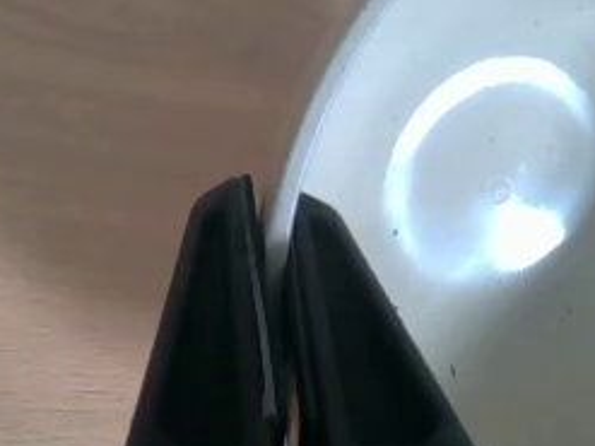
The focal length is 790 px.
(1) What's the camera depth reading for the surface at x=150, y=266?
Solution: approx. 0.208 metres
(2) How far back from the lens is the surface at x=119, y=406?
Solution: approx. 0.200 metres
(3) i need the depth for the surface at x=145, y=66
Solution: approx. 0.210 metres
